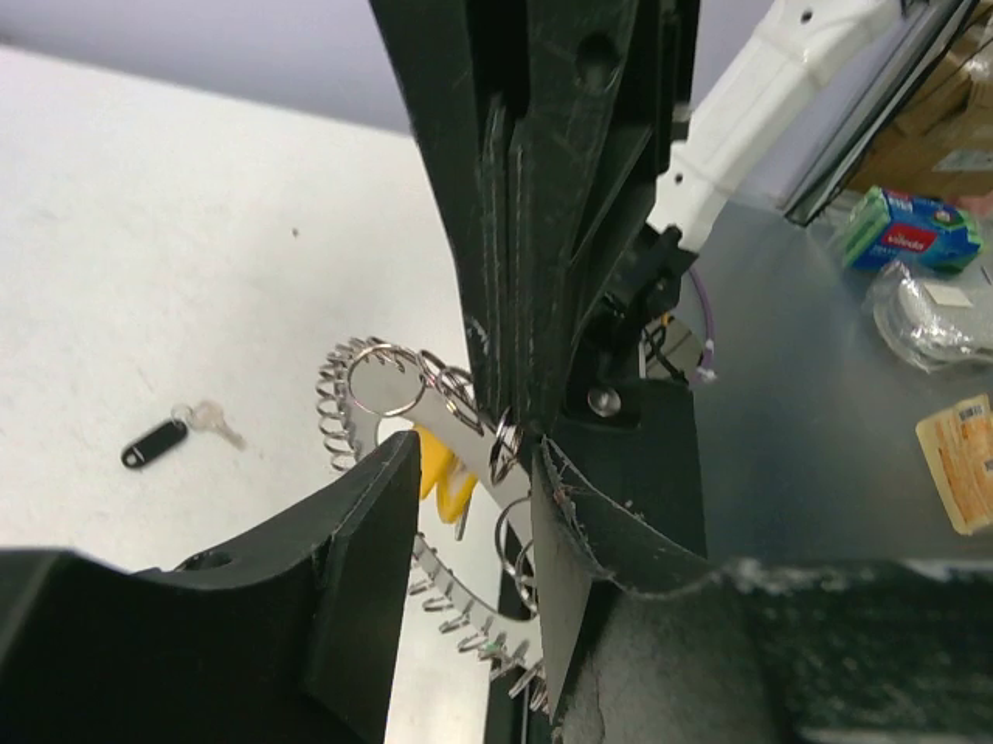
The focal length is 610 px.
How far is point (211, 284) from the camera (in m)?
0.543
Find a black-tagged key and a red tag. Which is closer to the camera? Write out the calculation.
Black-tagged key: at (166, 434), depth ≈ 45.3 cm
Red tag: at (902, 236), depth ≈ 66.5 cm
Compare the depths: 45.3 < 66.5
Closer: black-tagged key
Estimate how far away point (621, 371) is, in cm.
56.0
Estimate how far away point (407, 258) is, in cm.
60.3
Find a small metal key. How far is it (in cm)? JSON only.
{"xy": [208, 414], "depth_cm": 47.3}
